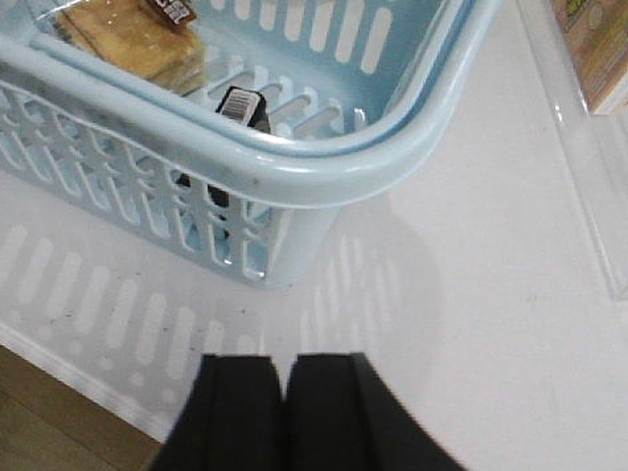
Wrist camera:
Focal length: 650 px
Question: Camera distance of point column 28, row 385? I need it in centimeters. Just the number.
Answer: 114.1

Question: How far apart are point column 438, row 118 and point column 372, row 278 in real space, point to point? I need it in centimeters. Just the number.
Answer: 18.7

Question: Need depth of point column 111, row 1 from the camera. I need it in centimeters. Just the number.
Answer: 40.5

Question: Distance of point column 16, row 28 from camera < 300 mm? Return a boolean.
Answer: False

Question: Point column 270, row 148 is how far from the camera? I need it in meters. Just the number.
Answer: 0.213

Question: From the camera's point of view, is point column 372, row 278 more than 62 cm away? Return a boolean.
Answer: False

